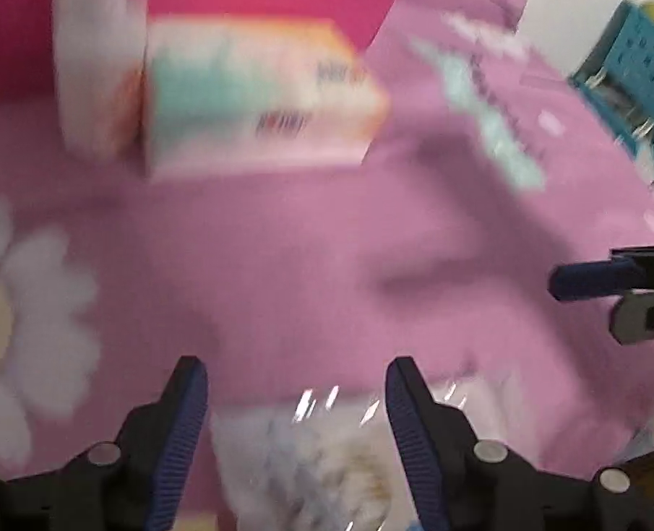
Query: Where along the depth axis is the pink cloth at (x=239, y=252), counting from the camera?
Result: That's 20.8 cm.
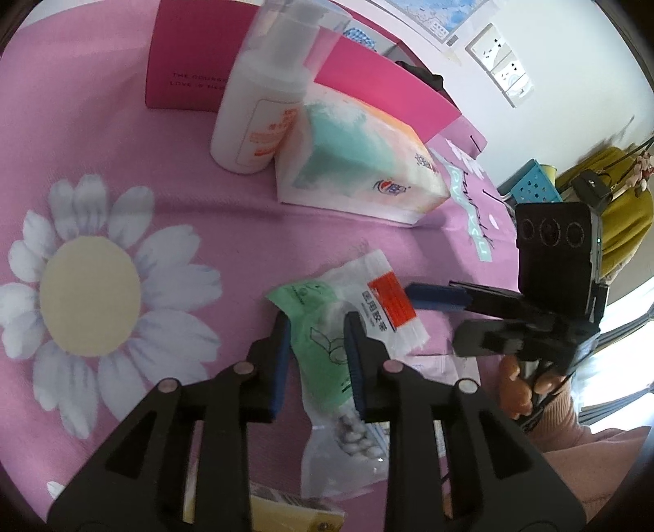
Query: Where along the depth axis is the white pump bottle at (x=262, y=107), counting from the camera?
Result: That's 10.8 cm.
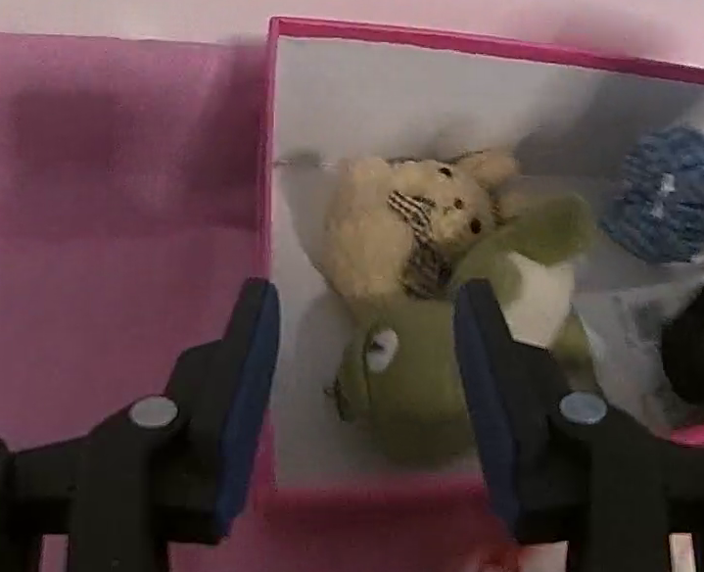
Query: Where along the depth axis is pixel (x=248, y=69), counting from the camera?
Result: That's 27.7 cm.
